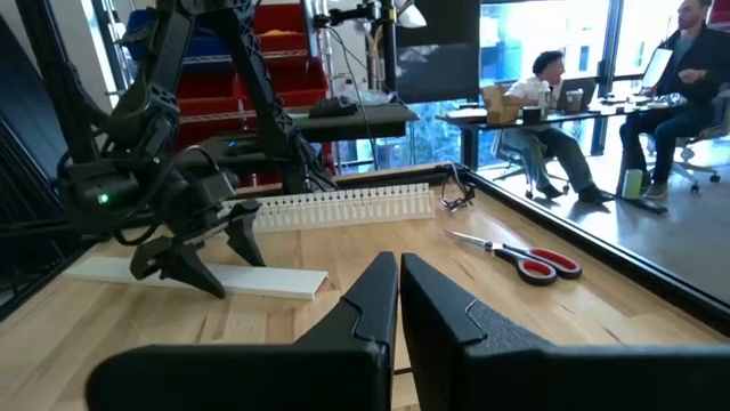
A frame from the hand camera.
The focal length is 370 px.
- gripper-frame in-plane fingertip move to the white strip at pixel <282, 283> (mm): 117 left; 196 down
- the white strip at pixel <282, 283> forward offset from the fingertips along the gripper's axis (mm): 304
